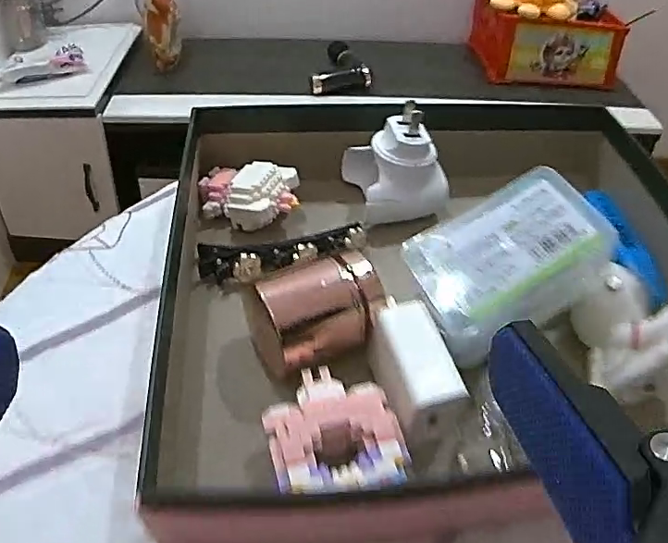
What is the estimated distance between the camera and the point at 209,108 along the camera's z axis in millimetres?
321

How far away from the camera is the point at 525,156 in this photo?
369 millimetres

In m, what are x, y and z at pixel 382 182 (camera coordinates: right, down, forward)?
(0.028, -0.049, 0.317)

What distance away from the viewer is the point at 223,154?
337 millimetres

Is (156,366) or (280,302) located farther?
(280,302)

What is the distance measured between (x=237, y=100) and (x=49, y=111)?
368 mm

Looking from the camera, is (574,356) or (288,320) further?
(574,356)

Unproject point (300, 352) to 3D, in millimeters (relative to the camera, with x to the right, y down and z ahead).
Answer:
(-14, 35, 243)

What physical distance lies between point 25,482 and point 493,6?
1.155 meters

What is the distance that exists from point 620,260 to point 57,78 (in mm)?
1075

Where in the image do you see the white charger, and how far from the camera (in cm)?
(420, 358), 22.7 cm

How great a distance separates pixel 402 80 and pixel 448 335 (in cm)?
100.3

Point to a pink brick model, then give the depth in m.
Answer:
(337, 432), 0.217 m

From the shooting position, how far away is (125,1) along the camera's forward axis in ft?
3.806

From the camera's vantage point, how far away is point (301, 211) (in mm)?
345

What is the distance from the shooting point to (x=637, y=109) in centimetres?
112.4

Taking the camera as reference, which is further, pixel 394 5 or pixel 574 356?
pixel 394 5

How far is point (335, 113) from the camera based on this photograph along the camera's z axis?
0.335 m

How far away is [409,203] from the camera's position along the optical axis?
32.5 cm

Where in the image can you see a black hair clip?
(281, 256)
